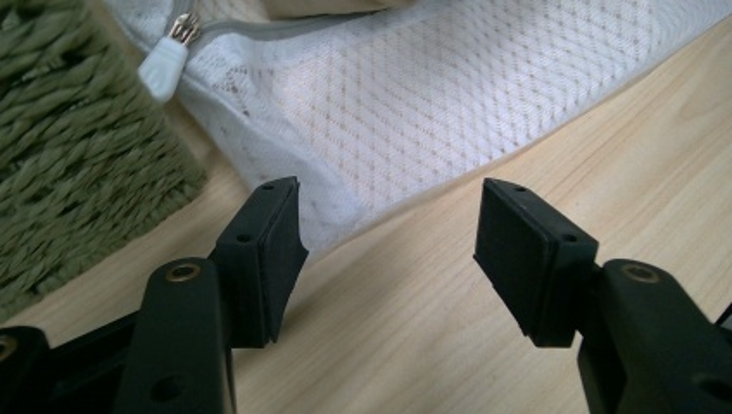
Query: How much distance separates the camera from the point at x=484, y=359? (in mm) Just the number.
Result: 131
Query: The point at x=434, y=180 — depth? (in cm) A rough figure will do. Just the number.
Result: 14
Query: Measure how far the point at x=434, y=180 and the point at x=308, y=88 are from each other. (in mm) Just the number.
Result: 61
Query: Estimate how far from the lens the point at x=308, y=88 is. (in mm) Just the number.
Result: 146
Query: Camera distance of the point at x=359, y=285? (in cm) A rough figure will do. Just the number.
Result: 13
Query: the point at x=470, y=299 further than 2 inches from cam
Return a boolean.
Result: true
